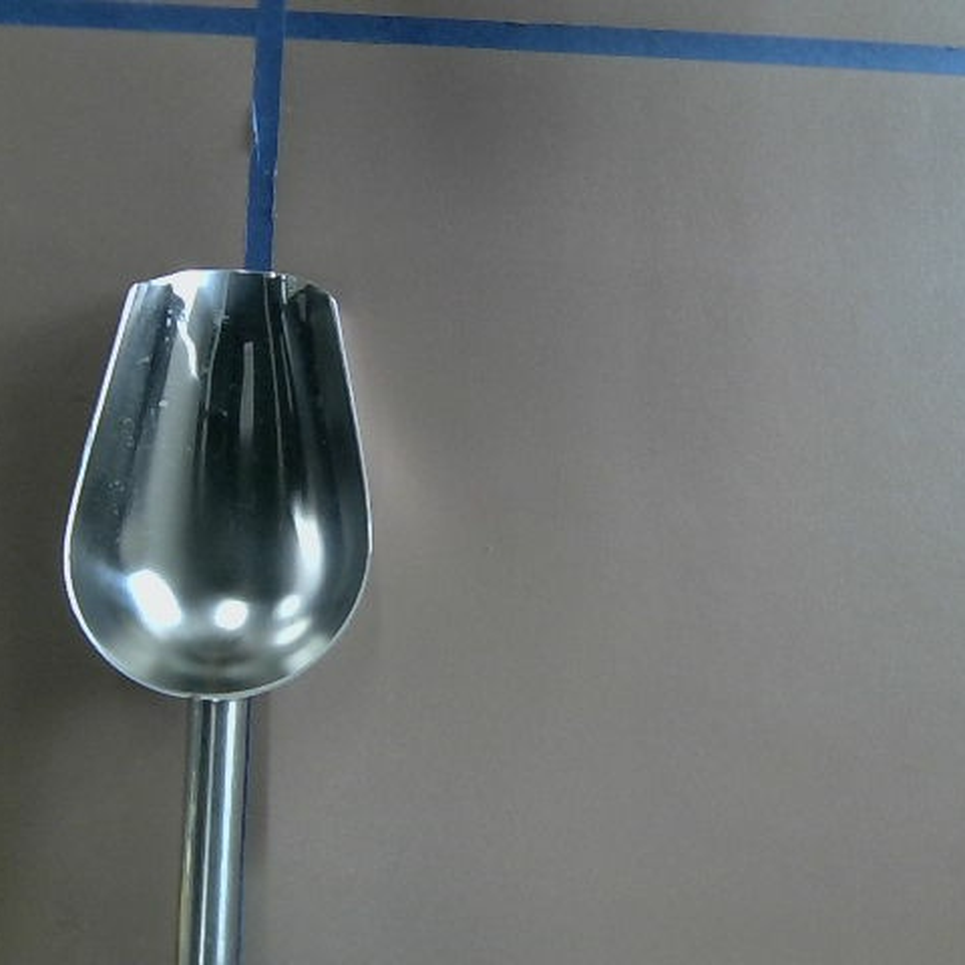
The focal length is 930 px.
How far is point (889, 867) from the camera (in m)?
0.352
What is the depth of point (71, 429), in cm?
34.2
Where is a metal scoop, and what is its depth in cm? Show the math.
Location: (218, 551)
Edge pixels: (67, 586), (332, 639)
Span in pixels = sqrt((332 - 67)^2 + (639 - 586)^2) = 270 px
Physical span: about 8.7 cm
Depth = focal length * physical span / span in pixels = 930 * 8.7 / 270 = 30.0 cm
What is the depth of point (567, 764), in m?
0.349
